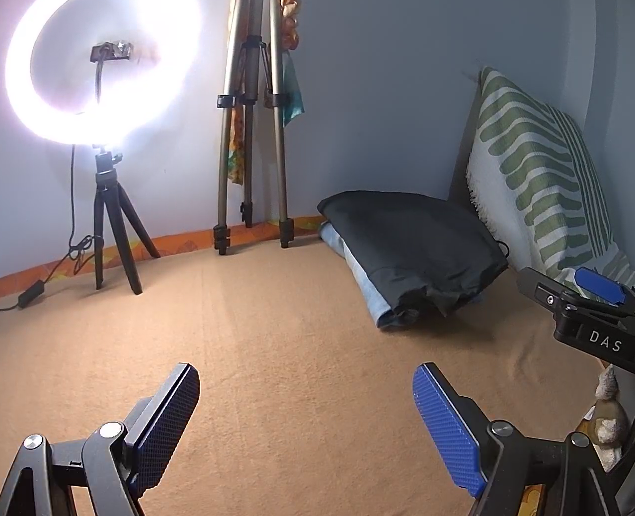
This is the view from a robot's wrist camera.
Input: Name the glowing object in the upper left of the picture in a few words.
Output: A ring light
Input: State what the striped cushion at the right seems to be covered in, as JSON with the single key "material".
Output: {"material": "fabric"}
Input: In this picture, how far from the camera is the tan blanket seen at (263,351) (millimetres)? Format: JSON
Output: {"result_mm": 331}
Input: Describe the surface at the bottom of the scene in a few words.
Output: A flat surface covered with tan fabric
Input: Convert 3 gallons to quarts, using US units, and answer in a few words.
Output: 12 quarts
